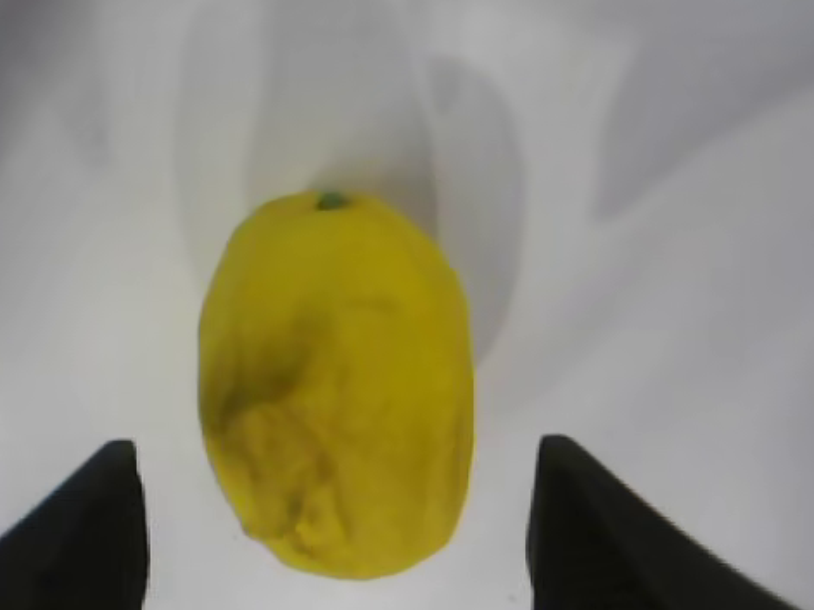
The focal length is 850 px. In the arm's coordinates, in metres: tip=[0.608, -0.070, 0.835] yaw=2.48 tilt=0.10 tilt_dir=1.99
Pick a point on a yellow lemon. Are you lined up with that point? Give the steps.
Yellow lemon: pixel (336, 363)
Where the gripper would land: (328, 463)
Error right in the image ~ 0.001 m
Error up in the image ~ 0.016 m
Image right, in the arm's axes = (cos(yaw), sin(yaw)) = (cos(2.48), sin(2.48)) = (-0.789, 0.614)
Image up, in the arm's axes = (-sin(yaw), cos(yaw)) = (-0.614, -0.789)
Move = error right * image right + error up * image up = 0.001 * (-0.789, 0.614) + 0.016 * (-0.614, -0.789) = (-0.011, -0.012) m
New position = tip + move = (0.608, -0.070) + (-0.011, -0.012) = (0.597, -0.082) m
Length of the move = sqrt((-0.011)**2 + (-0.012)**2) = 0.016 m
Lined up (within 0.02 m)? 0.016 < 0.02, so yes
